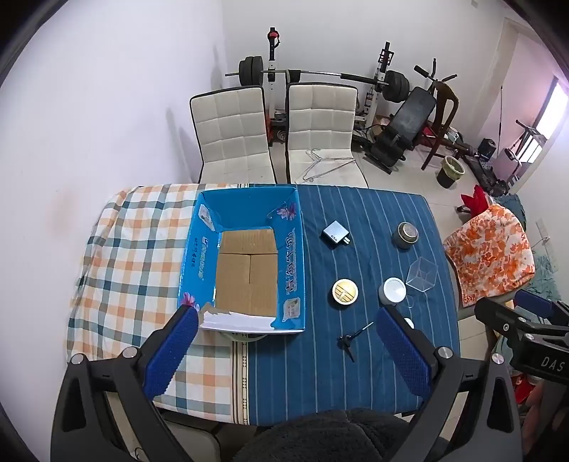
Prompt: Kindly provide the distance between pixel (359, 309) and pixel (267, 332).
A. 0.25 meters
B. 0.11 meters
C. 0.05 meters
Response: A

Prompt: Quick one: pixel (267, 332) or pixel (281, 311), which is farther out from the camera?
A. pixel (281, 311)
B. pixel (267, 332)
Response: A

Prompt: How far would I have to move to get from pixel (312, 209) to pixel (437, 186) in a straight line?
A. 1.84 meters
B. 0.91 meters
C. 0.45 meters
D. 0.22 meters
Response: A

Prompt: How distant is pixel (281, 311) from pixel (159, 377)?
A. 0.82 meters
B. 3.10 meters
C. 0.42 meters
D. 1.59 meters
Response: C

